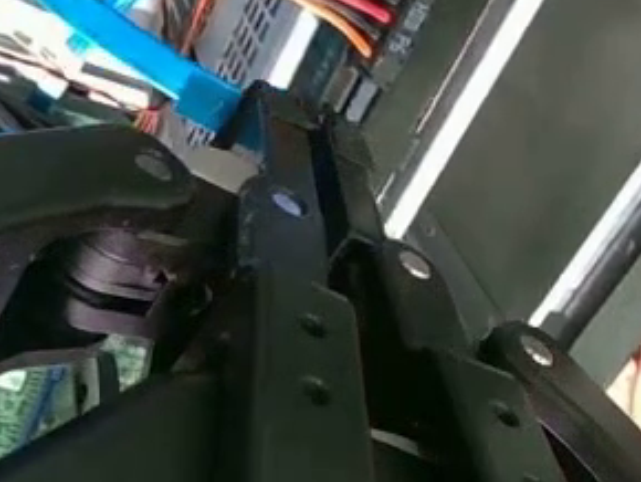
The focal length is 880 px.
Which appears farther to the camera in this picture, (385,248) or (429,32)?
(429,32)

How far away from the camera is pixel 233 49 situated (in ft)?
0.72

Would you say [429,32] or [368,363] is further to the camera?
[429,32]

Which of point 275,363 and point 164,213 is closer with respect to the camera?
point 275,363

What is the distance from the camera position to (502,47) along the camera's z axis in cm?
18.4

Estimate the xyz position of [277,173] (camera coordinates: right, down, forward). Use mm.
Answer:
(-6, -10, 127)

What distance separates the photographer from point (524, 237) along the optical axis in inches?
9.89

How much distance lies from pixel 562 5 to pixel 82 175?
0.20 m

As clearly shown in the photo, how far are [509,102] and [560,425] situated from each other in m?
0.18

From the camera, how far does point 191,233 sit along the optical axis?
0.368ft

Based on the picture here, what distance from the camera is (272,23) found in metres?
0.20

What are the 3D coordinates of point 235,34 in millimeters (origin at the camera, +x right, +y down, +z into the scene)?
(-22, -53, 221)

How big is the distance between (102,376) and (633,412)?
29.1 centimetres

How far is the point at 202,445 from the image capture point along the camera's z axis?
79 millimetres

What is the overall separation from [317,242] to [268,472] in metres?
0.05

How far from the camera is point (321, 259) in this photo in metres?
0.11

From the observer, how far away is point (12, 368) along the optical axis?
0.10 metres
